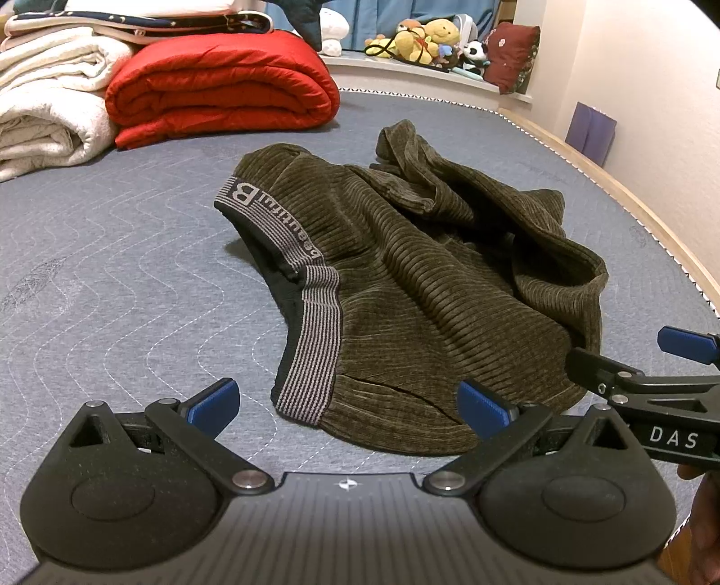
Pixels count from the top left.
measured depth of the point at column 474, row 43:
47.4 inches
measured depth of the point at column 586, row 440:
2.6 inches
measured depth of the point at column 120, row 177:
21.6 inches
